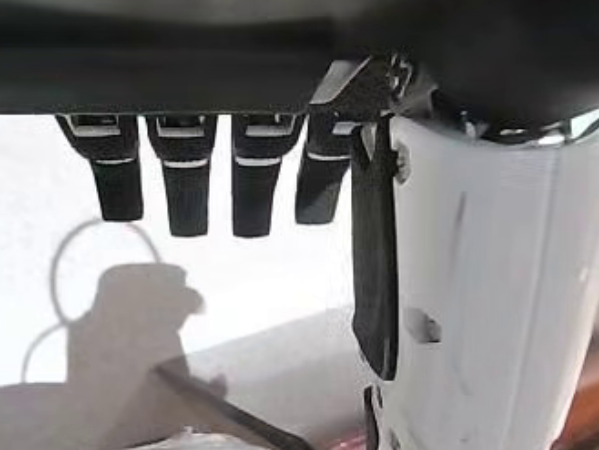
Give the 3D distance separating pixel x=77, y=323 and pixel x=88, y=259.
roughly 4.1 cm

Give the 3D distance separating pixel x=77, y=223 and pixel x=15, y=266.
roughly 4.6 cm

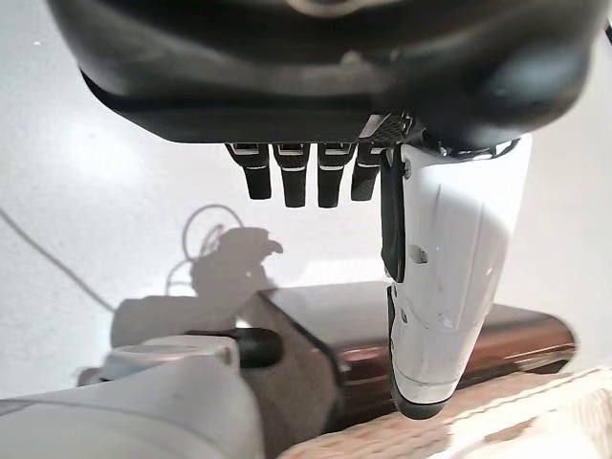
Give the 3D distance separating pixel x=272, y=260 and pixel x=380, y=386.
roughly 22.9 cm

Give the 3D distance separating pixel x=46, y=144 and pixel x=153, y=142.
roughly 11.4 cm

